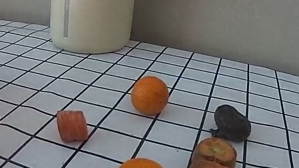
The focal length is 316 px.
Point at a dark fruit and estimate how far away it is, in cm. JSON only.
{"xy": [231, 123], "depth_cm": 29.8}
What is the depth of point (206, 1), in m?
0.518
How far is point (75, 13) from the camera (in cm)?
42.0
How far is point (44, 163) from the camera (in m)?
0.237
